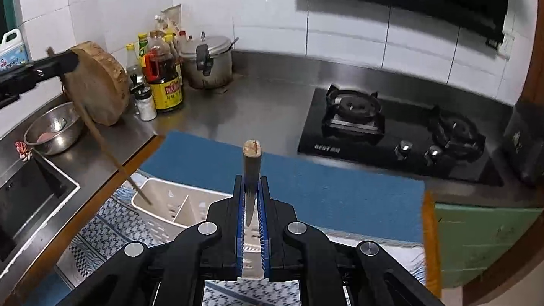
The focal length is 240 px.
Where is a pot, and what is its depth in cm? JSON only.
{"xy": [206, 57], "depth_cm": 78.4}
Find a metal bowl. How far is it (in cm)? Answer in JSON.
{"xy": [62, 120], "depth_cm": 73.4}
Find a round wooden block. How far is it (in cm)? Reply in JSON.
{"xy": [98, 83], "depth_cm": 65.3}
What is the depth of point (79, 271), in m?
0.302
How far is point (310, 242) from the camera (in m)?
0.073
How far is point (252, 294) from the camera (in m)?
0.300
